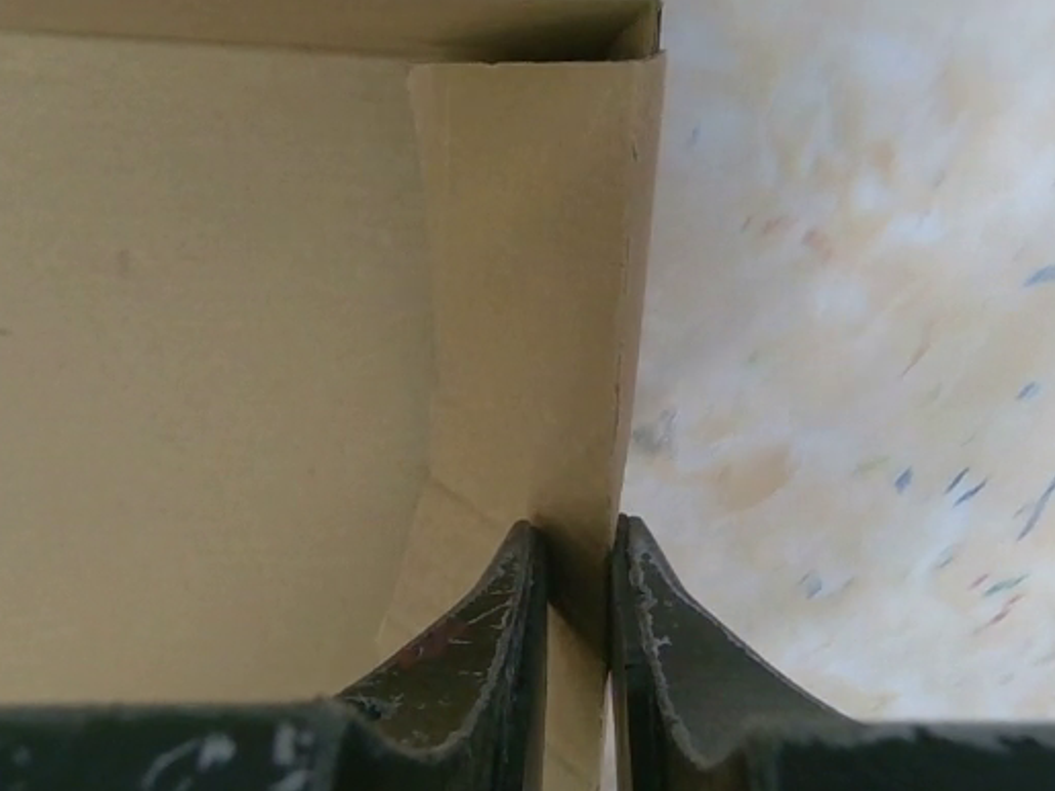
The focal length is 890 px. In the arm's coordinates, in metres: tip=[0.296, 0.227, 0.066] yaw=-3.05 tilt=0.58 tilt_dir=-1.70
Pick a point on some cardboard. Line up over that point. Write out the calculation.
Cardboard: at (195, 220)
Spot straight below the gripper: (556, 435)
Gap right in the picture ~ -0.071 m
Gap up in the picture ~ 0.049 m
Picture right, in the arm's axes = (cos(yaw), sin(yaw)) = (cos(-3.05), sin(-3.05)) = (-0.996, -0.091)
Picture up, in the arm's axes = (-sin(yaw), cos(yaw)) = (0.091, -0.996)
Move = gap right * picture right + gap up * picture up = -0.071 * (-0.996, -0.091) + 0.049 * (0.091, -0.996) = (0.075, -0.042) m
Goal = tip + move = (0.296, 0.227) + (0.075, -0.042) = (0.371, 0.185) m
Length of the move = sqrt(0.075**2 + (-0.042)**2) = 0.086 m
Lined up already (within 0.02 m)? 0.086 >= 0.02, so no
